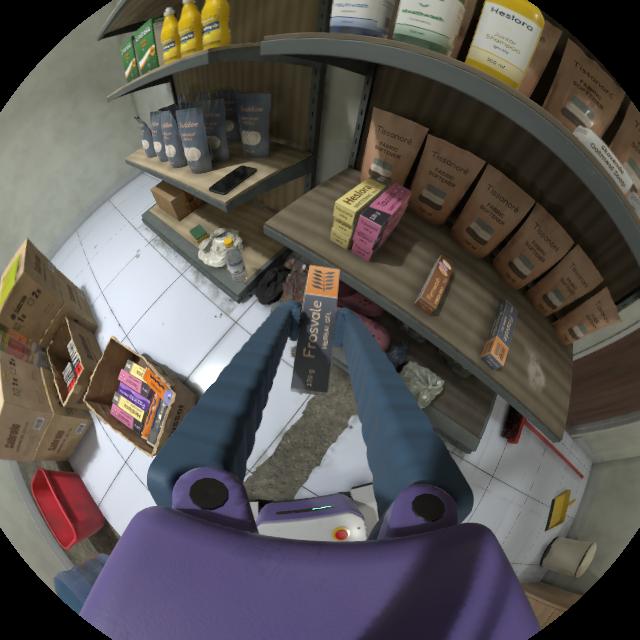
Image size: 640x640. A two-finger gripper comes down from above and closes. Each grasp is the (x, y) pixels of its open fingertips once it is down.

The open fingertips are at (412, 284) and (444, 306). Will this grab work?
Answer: Yes

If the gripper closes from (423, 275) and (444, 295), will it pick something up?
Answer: Yes

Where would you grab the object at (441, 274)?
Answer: [[422, 276], [445, 292]]

